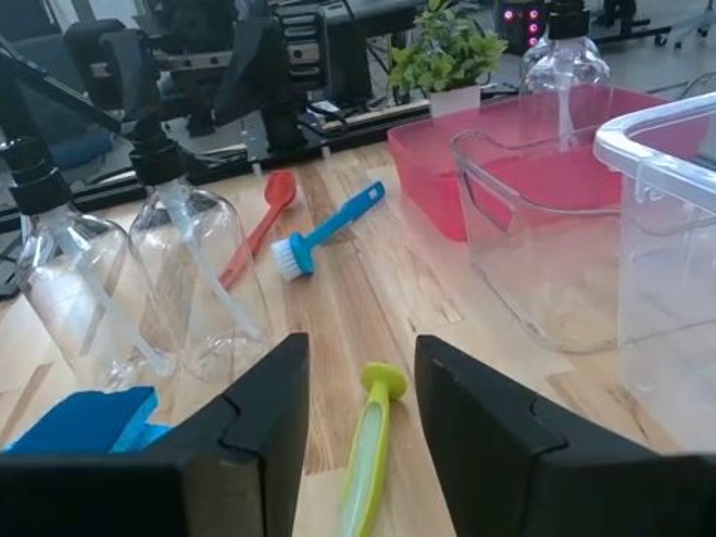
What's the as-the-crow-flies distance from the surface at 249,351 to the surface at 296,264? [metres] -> 0.113
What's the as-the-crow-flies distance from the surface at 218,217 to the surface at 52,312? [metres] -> 0.121
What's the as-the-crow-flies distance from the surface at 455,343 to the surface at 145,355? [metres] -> 0.223
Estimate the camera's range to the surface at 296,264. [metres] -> 0.443
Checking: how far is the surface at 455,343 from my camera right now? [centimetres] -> 35.3
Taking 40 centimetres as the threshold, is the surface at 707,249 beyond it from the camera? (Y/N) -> N.
